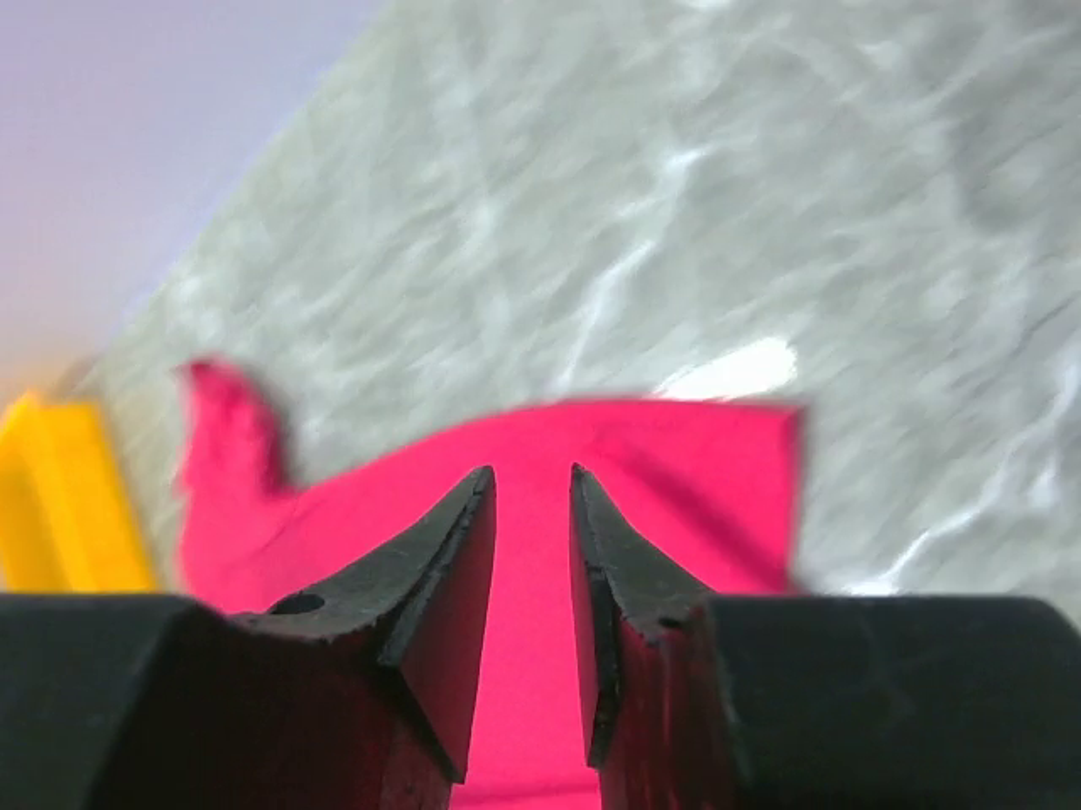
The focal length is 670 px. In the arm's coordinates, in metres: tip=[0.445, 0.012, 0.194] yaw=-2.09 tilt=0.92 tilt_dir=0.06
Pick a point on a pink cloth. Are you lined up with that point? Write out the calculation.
Pink cloth: pixel (700, 473)
Going straight down, the gripper lands at: (781, 397)
Gap right in the image: about -0.035 m
Gap up in the image: about -0.038 m
Image right, in the arm's axes = (cos(yaw), sin(yaw)) = (cos(-2.09), sin(-2.09)) = (-0.496, -0.868)
Image up, in the arm's axes = (-sin(yaw), cos(yaw)) = (0.868, -0.496)
Move = gap right * image right + gap up * image up = -0.035 * (-0.496, -0.868) + (-0.038) * (0.868, -0.496) = (-0.016, 0.049) m
Goal = tip + move = (0.445, 0.012) + (-0.016, 0.049) = (0.429, 0.061) m
Length of the move = sqrt((-0.016)^2 + 0.049^2) = 0.052 m
Lined up (within 0.02 m)? 0.052 >= 0.02, so no
